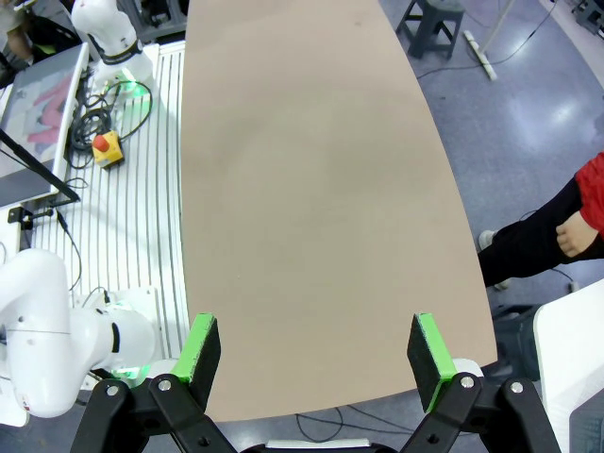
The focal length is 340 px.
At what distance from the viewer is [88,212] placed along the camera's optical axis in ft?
2.656

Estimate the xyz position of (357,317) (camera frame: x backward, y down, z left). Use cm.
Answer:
(-62.4, 15.4, -10.0)

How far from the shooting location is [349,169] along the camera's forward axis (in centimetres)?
71.2

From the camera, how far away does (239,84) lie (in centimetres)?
76.9

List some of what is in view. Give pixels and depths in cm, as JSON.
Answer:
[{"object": "table", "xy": [312, 190], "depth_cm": 69.5}, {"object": "emergency-stop button", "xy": [106, 147], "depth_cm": 78.1}]

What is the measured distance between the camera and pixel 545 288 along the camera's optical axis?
156.5 cm

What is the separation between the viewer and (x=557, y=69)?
2.099 meters

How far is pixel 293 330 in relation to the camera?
0.613 meters

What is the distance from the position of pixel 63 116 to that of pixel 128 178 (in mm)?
341

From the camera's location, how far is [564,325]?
2.077ft

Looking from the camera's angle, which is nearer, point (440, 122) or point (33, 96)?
point (33, 96)

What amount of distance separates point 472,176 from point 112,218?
1.750 m

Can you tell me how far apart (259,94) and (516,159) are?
5.777 feet

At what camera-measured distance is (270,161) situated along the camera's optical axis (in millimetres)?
710

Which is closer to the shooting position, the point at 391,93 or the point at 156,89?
the point at 391,93

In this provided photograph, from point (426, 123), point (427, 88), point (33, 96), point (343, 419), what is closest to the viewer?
point (426, 123)

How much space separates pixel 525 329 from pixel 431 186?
0.825 m

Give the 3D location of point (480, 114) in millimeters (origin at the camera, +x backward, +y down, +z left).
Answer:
(-1874, -769, -1126)
